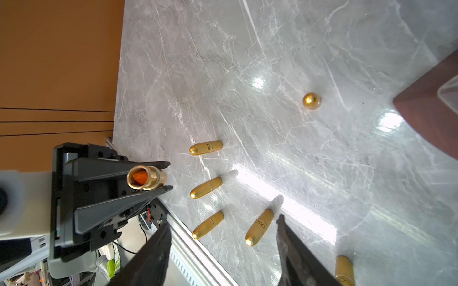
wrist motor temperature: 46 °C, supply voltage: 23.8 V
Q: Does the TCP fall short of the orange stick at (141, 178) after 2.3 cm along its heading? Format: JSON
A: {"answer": true}
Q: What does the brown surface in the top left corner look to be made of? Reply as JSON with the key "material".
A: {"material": "wood"}
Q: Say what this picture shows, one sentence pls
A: A wrist-camera view of a shiny grey marbled surface with scattered golden-brown sticks, a black robot gripper on the left and dark gripper fingertips at the bottom.
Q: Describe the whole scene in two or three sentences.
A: A grey, glossy, marbled surface has several short golden-brown stick-like pieces scattered on it, with a small round golden object further off. A black robot gripper reaches in from the left next to a wooden surface, and the dark fingertips of another gripper show at the bottom edge. Part of a dark reddish object is visible at the right edge.
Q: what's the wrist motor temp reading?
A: The wrist motor temperature is 46 °C.
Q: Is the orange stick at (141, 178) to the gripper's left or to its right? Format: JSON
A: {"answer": "left"}
